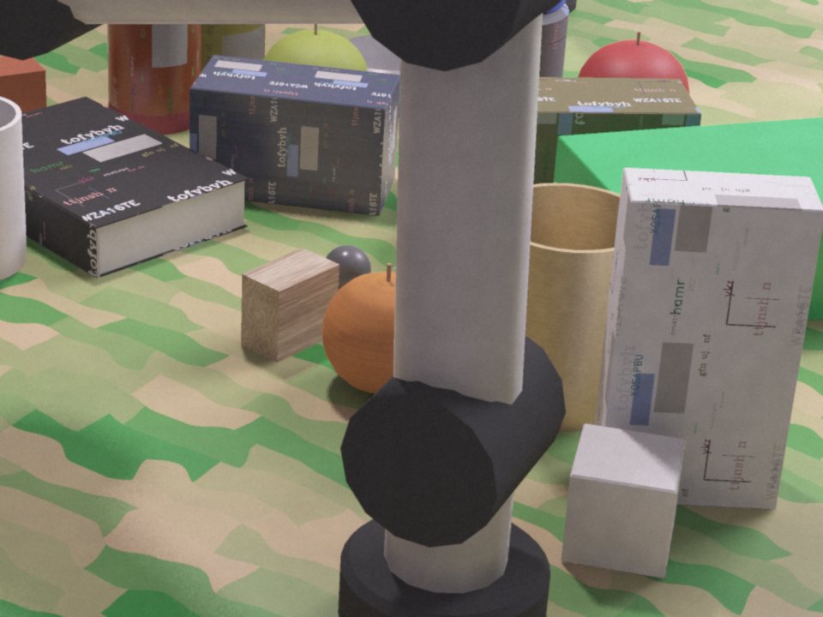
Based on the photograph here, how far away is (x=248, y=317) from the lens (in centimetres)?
114.0

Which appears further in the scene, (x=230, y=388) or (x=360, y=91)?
(x=360, y=91)

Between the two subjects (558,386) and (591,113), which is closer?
(558,386)

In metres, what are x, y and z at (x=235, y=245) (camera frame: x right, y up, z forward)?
(-0.111, 0.040, 1.266)

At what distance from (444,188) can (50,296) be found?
45.4 centimetres

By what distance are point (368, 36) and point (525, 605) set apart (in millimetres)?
719

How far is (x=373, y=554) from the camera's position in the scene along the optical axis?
91.2 centimetres

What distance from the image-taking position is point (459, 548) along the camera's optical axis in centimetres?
87.8

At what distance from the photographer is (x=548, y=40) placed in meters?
1.434

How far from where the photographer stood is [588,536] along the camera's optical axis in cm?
96.5

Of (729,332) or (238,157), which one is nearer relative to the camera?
(729,332)

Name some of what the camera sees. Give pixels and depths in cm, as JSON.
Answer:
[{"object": "cube", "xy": [622, 500], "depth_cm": 95.3}, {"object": "block", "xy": [286, 303], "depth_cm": 112.4}]

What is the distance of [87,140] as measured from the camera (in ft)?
4.315

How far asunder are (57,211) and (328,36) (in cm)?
27.4

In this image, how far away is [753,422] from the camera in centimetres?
100.4

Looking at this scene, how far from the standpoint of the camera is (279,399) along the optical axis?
1099mm

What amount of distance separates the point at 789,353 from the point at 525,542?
0.169 metres

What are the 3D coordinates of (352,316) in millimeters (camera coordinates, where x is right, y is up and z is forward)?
(-32, -4, 1078)
